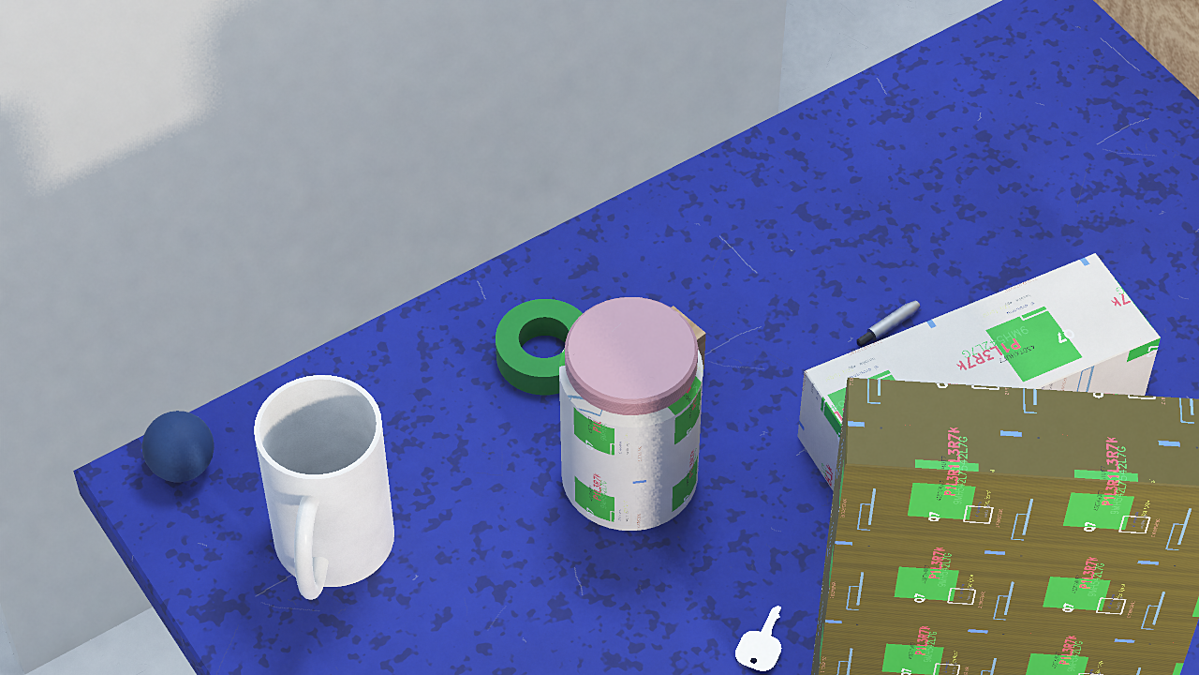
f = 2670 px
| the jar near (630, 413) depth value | 150 cm |
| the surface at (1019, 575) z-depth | 133 cm |
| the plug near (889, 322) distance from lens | 168 cm |
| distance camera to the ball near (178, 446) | 158 cm |
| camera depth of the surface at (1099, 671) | 140 cm |
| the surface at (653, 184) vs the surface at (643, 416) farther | the surface at (653, 184) |
